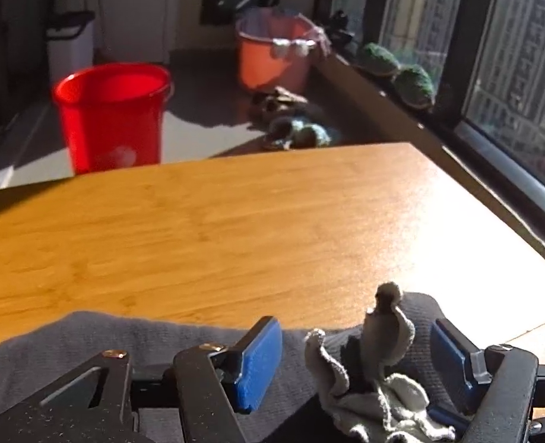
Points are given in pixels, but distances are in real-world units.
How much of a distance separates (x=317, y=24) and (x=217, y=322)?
2.184m

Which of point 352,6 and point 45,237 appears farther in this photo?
point 352,6

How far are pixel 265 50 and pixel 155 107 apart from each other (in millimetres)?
846

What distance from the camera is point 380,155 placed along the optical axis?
44.1 cm

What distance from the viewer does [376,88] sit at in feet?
5.180

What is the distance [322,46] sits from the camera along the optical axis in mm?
1882

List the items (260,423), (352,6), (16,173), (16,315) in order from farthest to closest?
(352,6) > (16,173) > (16,315) > (260,423)

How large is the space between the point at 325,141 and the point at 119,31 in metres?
1.341

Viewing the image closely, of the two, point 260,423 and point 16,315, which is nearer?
point 260,423

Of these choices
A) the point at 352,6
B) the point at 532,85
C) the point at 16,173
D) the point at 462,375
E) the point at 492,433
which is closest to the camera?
the point at 492,433

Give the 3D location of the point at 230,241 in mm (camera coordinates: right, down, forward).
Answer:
(-30, 14, 316)

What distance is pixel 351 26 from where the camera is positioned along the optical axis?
203.8 cm

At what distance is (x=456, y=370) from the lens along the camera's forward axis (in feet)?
0.331

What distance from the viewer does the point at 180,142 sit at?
1.555 meters

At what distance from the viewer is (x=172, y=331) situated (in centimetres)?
23.8

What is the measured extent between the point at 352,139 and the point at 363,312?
54.77 inches

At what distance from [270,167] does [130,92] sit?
101.4 cm

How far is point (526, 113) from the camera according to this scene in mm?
1052

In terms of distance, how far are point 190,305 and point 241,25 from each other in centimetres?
195.2

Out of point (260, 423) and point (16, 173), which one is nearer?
point (260, 423)

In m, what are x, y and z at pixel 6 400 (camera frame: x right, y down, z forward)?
(-0.147, 0.093, 0.193)

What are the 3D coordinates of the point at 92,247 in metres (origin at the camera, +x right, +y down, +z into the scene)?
(-0.130, 0.018, 0.300)

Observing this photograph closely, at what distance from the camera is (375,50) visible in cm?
163.3
